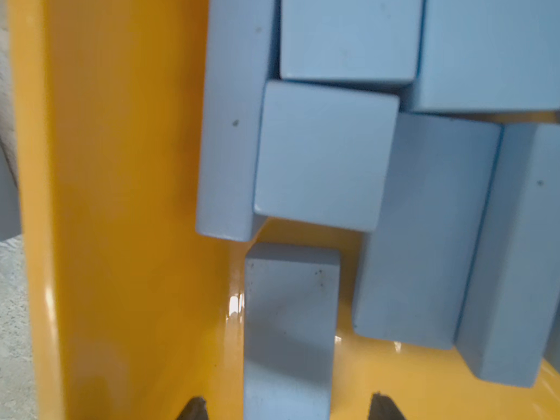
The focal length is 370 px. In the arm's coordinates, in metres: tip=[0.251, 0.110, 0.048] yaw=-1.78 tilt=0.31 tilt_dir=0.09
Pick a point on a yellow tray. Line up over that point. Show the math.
Yellow tray: pixel (131, 142)
Going straight down, the gripper lands at: (297, 369)
Gap right in the image ≈ -0.033 m
Gap up in the image ≈ 0.065 m
Image right, in the arm's axes = (cos(yaw), sin(yaw)) = (cos(-1.78), sin(-1.78)) = (-0.208, -0.978)
Image up, in the arm's axes = (-sin(yaw), cos(yaw)) = (0.978, -0.208)
Move = gap right × image right + gap up × image up = -0.033 × (-0.208, -0.978) + 0.065 × (0.978, -0.208) = (0.070, 0.019) m
Goal = tip + move = (0.251, 0.110) + (0.070, 0.019) = (0.321, 0.129) m
Distance to move = √(0.070² + 0.019²) = 0.073 m
Lined up before moving (within 0.02 m)? 0.073 ≥ 0.02, so no
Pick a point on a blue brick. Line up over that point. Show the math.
Blue brick: pixel (288, 343)
Going straight down, the gripper lands at: (297, 369)
Gap right in the image ≈ -0.003 m
Gap up in the image ≈ 0.008 m
Image right, in the arm's axes = (cos(yaw), sin(yaw)) = (cos(-1.78), sin(-1.78)) = (-0.208, -0.978)
Image up, in the arm's axes = (-sin(yaw), cos(yaw)) = (0.978, -0.208)
Move = gap right × image right + gap up × image up = -0.003 × (-0.208, -0.978) + 0.008 × (0.978, -0.208) = (0.008, 0.001) m
Goal = tip + move = (0.251, 0.110) + (0.008, 0.001) = (0.259, 0.111) m
Distance to move = √(0.008² + 0.001²) = 0.008 m
Lined up before moving (within 0.02 m)? 0.008 < 0.02, so yes
